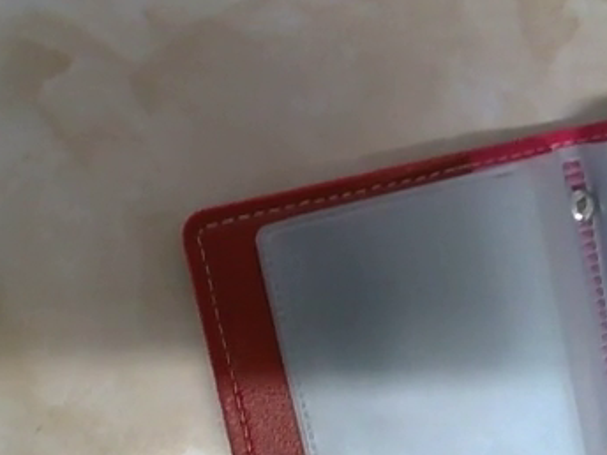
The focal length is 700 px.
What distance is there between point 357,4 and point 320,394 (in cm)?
7.9

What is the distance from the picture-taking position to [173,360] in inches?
5.49

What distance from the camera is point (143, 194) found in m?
0.135

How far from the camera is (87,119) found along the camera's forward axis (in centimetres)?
13.2

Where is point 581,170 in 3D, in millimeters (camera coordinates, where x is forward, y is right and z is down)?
(144, 58, -12)

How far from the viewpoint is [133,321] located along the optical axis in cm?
13.8

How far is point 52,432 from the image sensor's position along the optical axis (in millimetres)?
138

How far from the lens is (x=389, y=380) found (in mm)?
146

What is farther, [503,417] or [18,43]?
[503,417]

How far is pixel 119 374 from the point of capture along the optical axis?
13.8 cm

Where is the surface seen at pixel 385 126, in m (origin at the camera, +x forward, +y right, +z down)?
(0.139, 0.016, -0.020)

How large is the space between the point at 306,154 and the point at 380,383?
0.050m

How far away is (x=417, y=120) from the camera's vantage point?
0.459 feet

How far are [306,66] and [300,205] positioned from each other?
0.028m

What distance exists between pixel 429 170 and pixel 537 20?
0.124ft

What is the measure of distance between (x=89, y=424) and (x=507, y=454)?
0.287 feet

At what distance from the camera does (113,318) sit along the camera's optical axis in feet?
0.450

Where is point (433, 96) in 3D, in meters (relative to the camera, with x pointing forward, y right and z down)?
(0.140, 0.026, -0.027)

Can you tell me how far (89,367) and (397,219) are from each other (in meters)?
0.068
